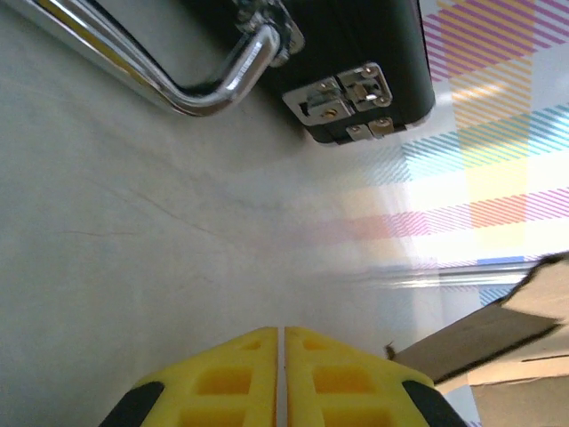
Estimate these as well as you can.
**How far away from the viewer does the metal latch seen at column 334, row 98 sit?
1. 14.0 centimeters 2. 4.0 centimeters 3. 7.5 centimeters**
1.

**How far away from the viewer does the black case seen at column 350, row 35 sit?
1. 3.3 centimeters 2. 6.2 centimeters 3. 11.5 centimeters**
3.

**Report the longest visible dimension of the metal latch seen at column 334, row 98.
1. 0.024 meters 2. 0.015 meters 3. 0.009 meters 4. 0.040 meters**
4.

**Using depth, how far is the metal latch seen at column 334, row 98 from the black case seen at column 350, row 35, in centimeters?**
2.8 centimeters

